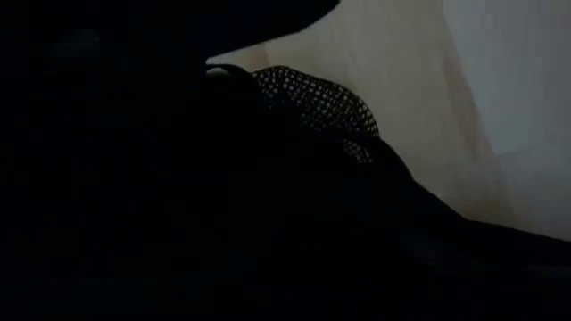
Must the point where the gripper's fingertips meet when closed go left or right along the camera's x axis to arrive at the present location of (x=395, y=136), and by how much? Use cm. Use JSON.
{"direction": "right", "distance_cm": 4.4}

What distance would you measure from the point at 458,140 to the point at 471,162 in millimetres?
12

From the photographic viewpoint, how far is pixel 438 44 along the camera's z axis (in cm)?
14.1

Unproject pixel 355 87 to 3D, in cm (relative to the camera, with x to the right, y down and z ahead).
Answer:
(3.6, -4.0, 15.2)

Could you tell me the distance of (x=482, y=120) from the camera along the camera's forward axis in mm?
134

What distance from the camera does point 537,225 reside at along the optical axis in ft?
0.412

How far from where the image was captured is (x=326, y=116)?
152mm

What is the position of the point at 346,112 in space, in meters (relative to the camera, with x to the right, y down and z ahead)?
(0.031, -0.026, 0.150)

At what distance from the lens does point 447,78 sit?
14.0 cm

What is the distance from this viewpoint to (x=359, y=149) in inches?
5.74

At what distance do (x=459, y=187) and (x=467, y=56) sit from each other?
0.063 meters

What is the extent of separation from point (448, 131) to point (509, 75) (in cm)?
3.6

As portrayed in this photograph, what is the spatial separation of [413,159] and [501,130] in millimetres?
40

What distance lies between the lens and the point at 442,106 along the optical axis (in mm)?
139

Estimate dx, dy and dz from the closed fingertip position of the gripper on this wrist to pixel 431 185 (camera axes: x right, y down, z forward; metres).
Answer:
(0.060, -0.008, 0.030)

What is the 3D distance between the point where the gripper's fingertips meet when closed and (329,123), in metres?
0.058

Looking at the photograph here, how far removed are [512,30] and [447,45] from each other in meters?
0.027

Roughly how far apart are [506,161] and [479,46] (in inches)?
2.19

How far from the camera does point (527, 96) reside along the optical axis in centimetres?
12.8

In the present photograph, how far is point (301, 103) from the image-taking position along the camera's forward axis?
0.154 metres

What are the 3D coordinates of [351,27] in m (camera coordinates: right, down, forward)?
(0.034, -0.073, 0.154)
